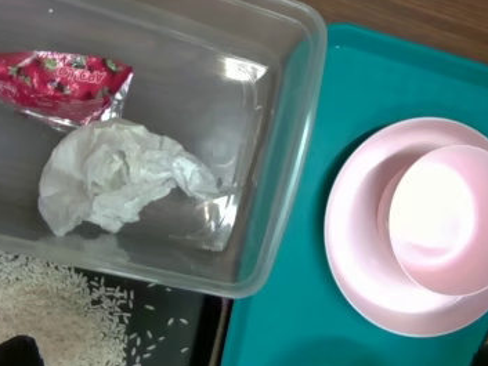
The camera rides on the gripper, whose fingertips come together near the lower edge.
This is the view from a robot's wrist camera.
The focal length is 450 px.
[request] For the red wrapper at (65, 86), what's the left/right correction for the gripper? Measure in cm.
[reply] left by 14
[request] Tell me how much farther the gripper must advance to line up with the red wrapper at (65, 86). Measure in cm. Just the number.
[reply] 25
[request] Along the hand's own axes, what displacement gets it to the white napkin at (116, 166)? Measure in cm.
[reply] left by 10, down by 4, forward by 22
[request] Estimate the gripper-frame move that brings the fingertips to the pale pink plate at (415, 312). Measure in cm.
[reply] right by 14, down by 19, forward by 24
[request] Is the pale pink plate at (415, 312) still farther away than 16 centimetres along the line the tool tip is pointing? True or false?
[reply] true
